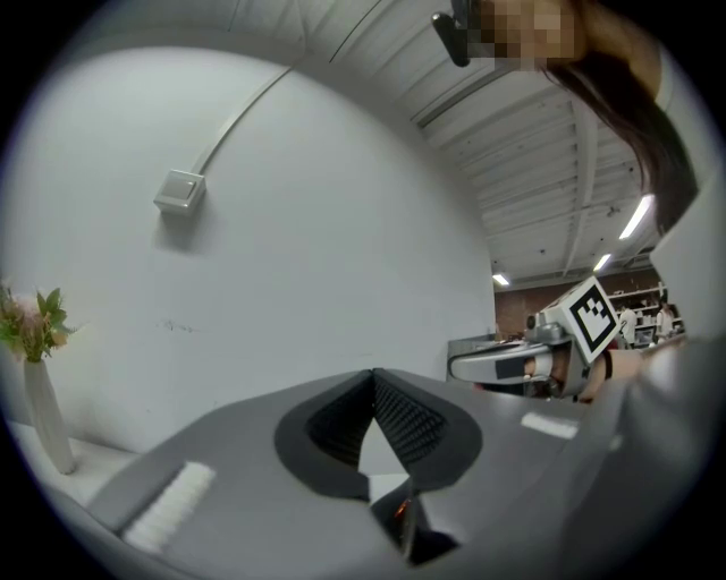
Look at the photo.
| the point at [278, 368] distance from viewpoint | 0.333 metres |
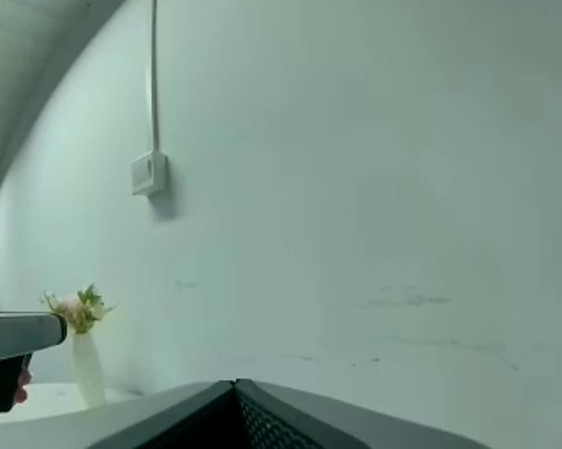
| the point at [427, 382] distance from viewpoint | 0.310 metres |
